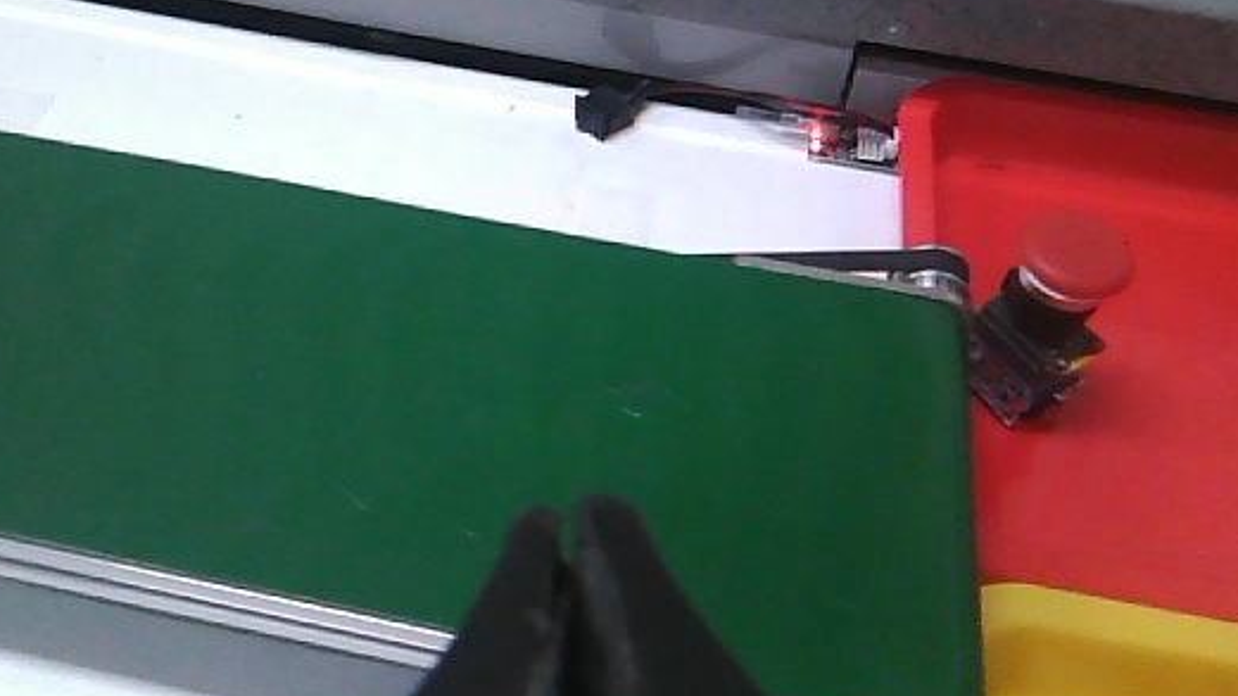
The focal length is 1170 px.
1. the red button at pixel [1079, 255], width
0.035 m.
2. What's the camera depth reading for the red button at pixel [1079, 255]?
0.391 m.
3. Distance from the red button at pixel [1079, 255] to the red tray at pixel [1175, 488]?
0.099 m.
